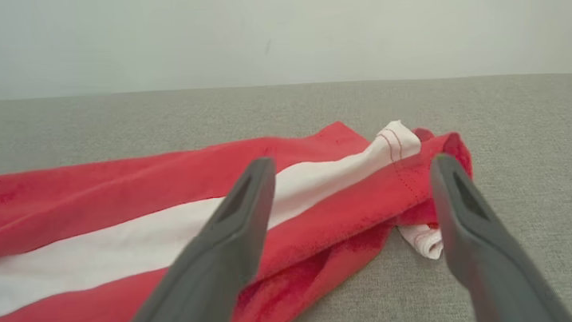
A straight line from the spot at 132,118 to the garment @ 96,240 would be 219 millimetres long.
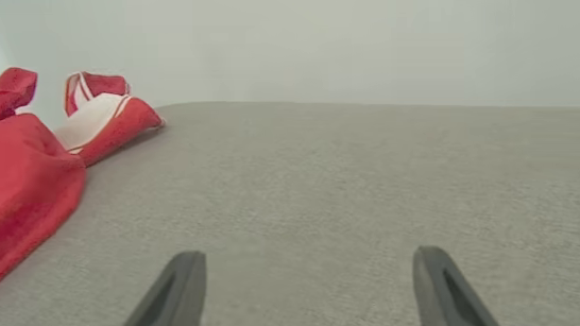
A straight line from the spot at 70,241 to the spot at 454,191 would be 255 millimetres long.
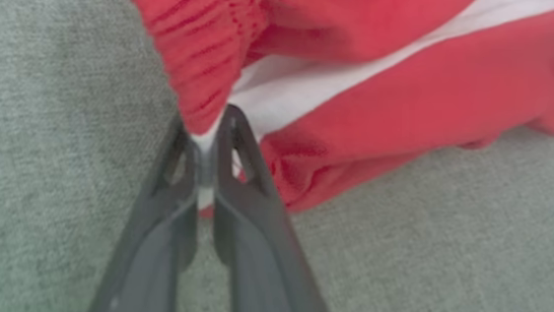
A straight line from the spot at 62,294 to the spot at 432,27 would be 119 millimetres long.
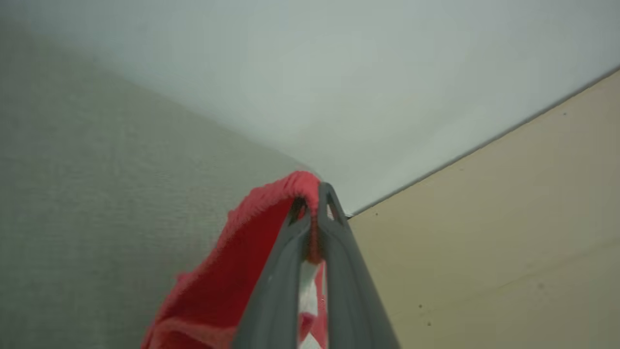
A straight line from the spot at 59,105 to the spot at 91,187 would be 90 millimetres long.
